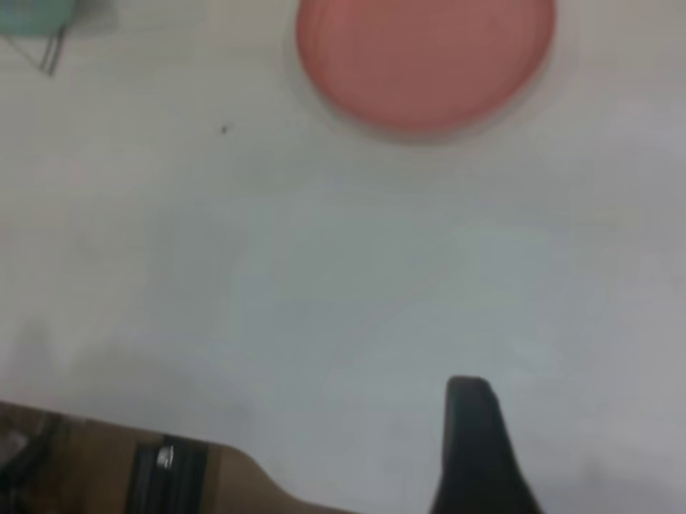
Prompt: What is the depth value of point 227,286?
Response: 487 mm

Prompt: Need depth of point 636,74 from the camera.
Response: 479 mm

Prompt: Between point 346,35 and point 573,475, what's closest to the camera?
Response: point 573,475

Prompt: quick q: point 588,428 under 900 mm from the cam? Answer yes or no.
Response: yes

Prompt: How far back from the lens is point 271,126?
Response: 524 mm

Prompt: How far into the scene is point 86,69, counting from the camera?
Response: 579 mm

Prompt: Point 573,475 from point 86,69, distance?
Response: 505 mm

